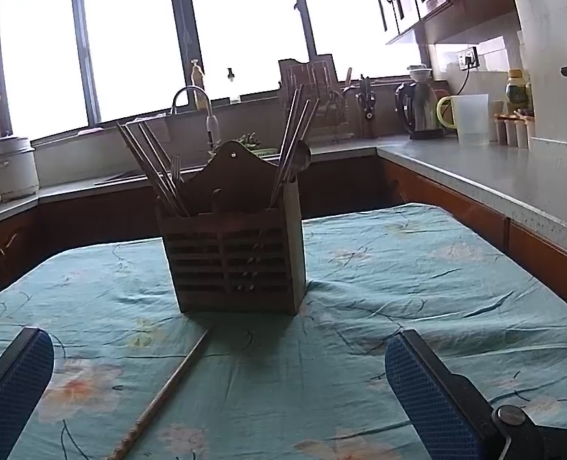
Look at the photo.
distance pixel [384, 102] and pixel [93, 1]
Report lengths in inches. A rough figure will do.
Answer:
approx 66 in
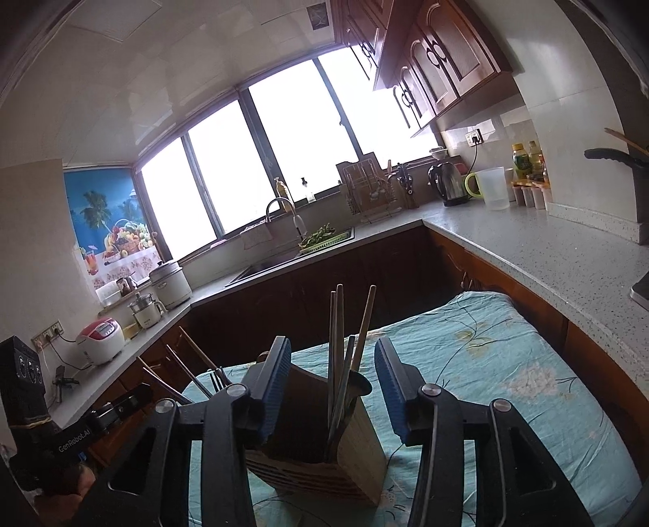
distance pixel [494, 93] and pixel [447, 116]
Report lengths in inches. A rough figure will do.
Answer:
approx 18 in
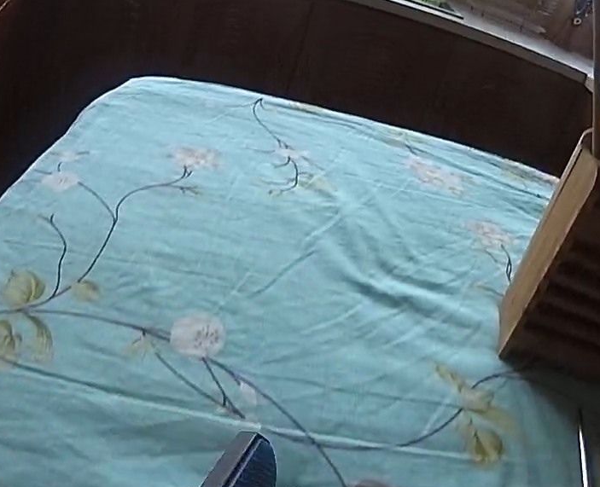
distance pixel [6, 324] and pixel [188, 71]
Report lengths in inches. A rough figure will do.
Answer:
approx 45 in
